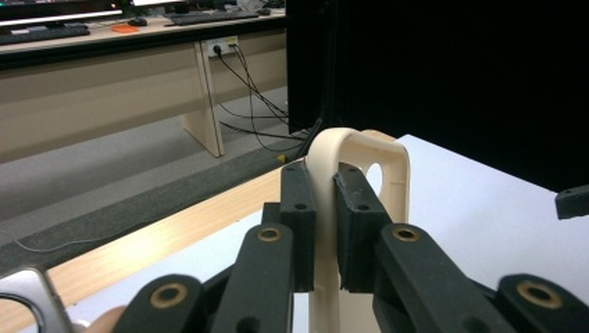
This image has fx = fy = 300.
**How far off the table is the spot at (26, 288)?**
It's 14.0 cm up.

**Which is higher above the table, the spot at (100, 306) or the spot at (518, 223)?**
The spot at (100, 306) is higher.

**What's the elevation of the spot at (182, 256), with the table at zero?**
It's 1.6 cm up.

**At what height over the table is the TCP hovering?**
The drop is 22.8 cm.

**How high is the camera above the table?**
The camera is at 29.5 cm.

